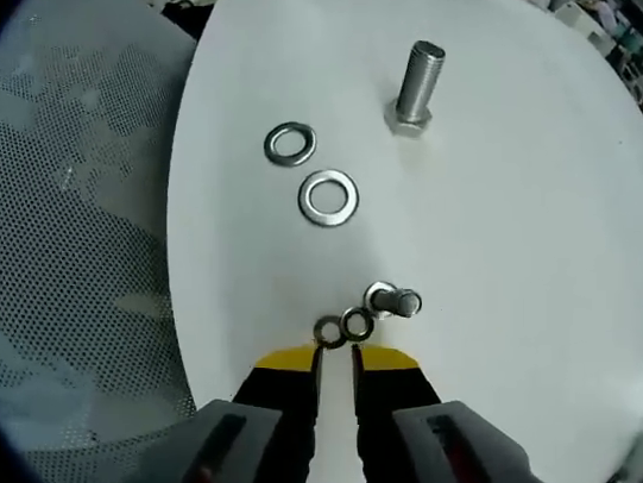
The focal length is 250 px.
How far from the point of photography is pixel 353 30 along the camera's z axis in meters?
0.19

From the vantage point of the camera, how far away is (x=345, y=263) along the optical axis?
0.14m

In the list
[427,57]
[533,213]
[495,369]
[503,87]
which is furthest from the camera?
[503,87]

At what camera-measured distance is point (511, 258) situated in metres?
0.14

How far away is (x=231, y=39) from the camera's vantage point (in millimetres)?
203

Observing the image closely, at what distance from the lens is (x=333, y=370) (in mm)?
130

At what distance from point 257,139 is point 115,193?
121 mm

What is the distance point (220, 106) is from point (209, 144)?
40mm

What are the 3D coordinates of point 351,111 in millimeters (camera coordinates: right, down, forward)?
(22, -95, 166)

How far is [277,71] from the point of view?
7.14 inches

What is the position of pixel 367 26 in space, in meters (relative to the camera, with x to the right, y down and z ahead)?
(0.049, -0.231, 0.195)

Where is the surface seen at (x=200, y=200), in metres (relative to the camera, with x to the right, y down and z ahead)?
(-0.084, -0.028, 0.158)

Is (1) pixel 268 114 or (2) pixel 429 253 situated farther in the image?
(1) pixel 268 114

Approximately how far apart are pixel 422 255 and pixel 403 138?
0.269 feet

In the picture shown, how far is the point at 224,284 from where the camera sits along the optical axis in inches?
5.68

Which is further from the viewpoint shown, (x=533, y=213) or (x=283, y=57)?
(x=283, y=57)

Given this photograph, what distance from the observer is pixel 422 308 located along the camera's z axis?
13.5cm

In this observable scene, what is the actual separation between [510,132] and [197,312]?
27.9cm

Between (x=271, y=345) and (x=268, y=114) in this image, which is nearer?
(x=271, y=345)

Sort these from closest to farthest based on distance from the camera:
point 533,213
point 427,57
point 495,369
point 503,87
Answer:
point 427,57
point 495,369
point 533,213
point 503,87

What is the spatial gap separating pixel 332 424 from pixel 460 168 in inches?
7.38

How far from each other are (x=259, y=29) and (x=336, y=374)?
33.5cm

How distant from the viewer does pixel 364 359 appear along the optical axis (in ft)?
0.31
